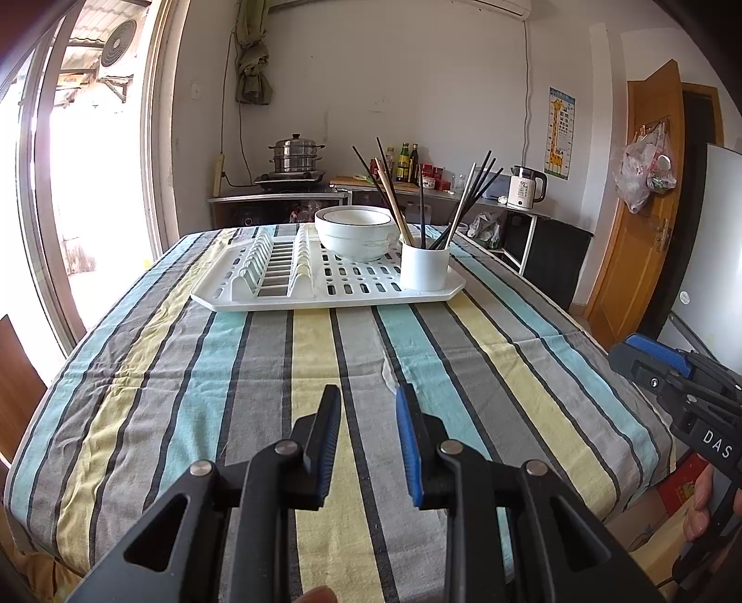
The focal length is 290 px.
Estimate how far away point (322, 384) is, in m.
0.247
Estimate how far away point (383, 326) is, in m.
0.329
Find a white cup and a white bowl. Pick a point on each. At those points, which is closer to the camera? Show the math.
White cup: at (423, 266), depth: about 37.2 cm
White bowl: at (359, 233), depth: about 41.7 cm
Depths: 37.2 < 41.7
Closer to the camera: white cup
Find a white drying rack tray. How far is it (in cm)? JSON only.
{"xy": [266, 271], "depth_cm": 43.5}
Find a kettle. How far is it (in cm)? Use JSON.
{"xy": [524, 178], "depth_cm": 118.9}
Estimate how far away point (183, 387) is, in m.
0.223
